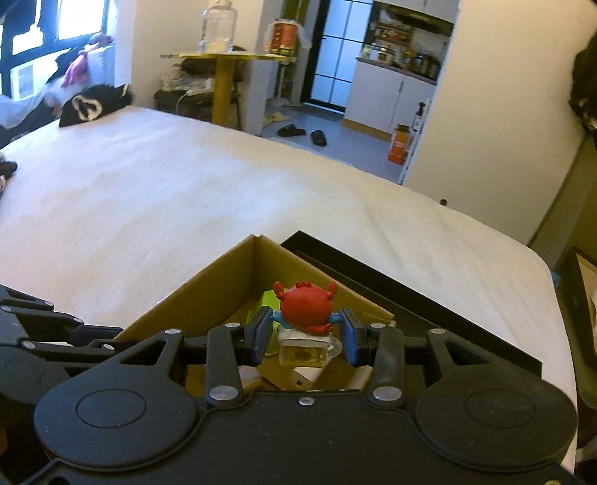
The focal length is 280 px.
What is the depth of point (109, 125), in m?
0.714
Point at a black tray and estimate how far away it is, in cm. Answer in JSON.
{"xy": [417, 313], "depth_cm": 33.5}
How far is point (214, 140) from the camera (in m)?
0.682
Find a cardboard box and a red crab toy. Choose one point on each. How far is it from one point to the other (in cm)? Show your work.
Cardboard box: pixel (220, 295), depth ≈ 25.0 cm
Red crab toy: pixel (305, 307), depth ≈ 12.5 cm
Difference in the image plane ≈ 8.2 cm
Depth difference = 25.0 − 12.5 = 12.5 cm
Total distance = √(difference in the image plane² + depth difference²) = √(8.2² + 12.5²) = 14.9 cm
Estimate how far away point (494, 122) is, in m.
1.103
